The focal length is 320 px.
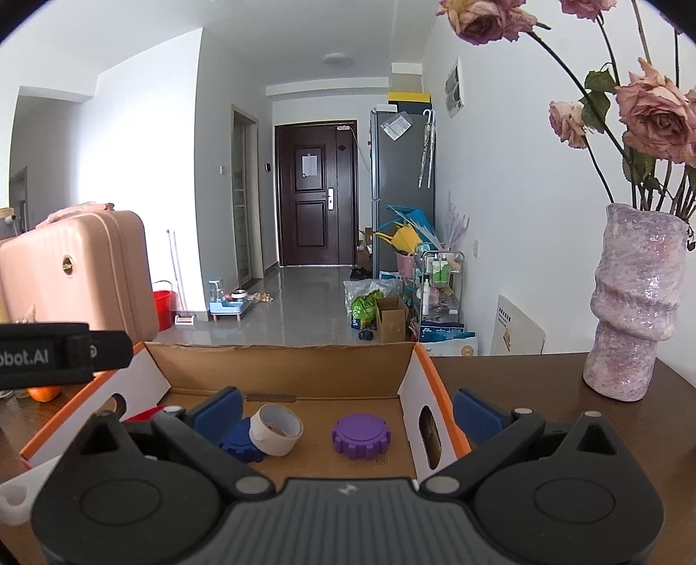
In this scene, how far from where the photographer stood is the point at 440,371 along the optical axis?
41.2 centimetres

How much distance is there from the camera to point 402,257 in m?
2.520

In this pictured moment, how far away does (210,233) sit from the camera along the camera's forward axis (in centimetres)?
267.7

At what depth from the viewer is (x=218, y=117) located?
2.496 m

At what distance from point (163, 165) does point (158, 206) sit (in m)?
0.363

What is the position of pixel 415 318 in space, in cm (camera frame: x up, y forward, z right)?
(-2.7, 203.3, 41.7)

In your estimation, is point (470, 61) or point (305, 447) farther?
point (470, 61)

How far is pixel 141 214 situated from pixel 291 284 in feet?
6.300

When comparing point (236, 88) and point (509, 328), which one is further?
point (236, 88)

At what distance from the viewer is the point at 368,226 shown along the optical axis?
14.587 ft

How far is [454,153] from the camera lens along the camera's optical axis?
1901mm

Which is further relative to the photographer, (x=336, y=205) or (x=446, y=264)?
(x=336, y=205)

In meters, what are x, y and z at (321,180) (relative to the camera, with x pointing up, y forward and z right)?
(1.883, 4.263, -0.389)

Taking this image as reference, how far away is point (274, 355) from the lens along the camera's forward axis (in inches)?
13.45

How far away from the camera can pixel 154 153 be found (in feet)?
7.142

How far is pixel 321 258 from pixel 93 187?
10.578 feet

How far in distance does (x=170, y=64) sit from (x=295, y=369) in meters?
3.133

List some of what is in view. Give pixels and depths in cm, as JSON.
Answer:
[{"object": "purple gear-shaped cap", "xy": [361, 437], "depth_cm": 27.3}, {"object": "white tape roll", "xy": [276, 428], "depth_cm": 28.1}, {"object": "dark blue gear-shaped cap", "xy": [242, 443], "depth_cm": 26.2}]
